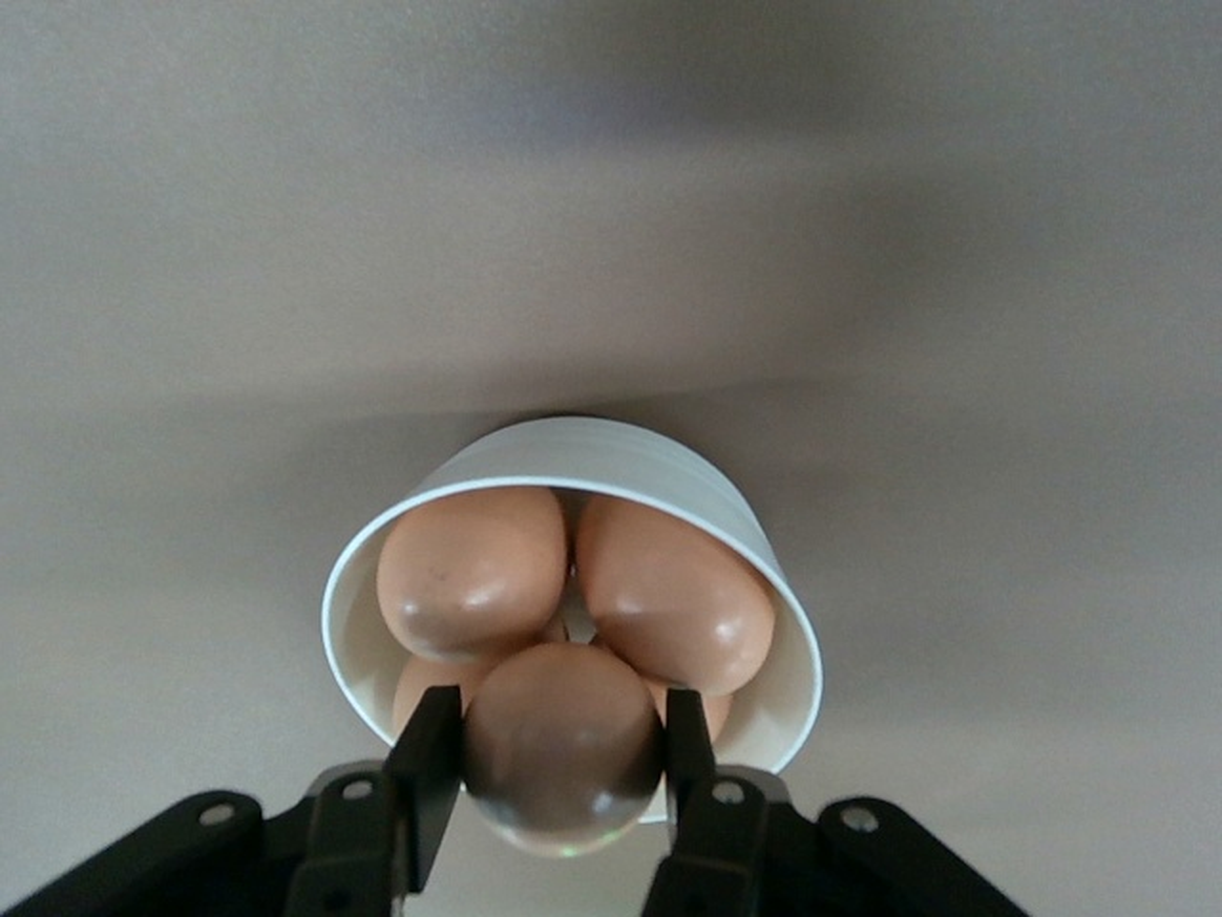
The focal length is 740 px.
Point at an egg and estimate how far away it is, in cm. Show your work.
Pixel: (564, 744)
Edge pixels: (562, 644), (562, 851)
Size in pixels = 851 - 644 = 207 px
Real size ≈ 3.8 cm
Depth = focal length * real size / size in pixels = 740 * 3.8 / 207 = 13.6 cm
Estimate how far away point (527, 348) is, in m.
0.180
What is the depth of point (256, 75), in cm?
15.2
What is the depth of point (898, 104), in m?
0.142
